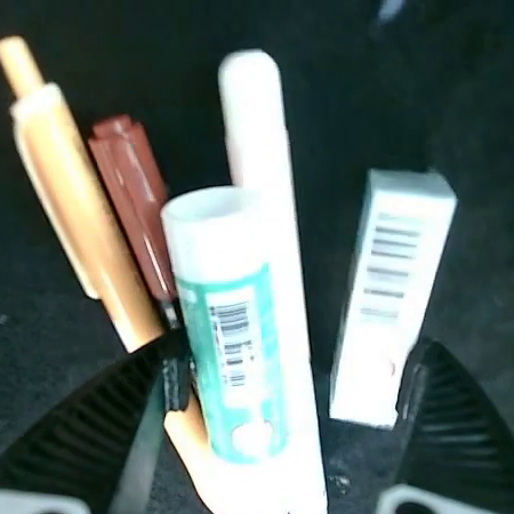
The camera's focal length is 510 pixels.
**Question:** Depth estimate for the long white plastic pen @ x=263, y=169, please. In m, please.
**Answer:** About 0.110 meters from the camera.

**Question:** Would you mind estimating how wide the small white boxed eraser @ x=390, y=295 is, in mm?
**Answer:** I'd say 17 millimeters.

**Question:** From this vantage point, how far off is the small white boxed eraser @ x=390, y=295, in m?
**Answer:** Roughly 0.117 meters.

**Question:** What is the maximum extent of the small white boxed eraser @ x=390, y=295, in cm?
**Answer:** 6.6 centimeters or so.

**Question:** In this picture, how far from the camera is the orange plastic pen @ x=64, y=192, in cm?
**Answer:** It's 11.7 centimeters away.

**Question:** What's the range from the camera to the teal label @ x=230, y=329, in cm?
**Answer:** 11.1 centimeters.

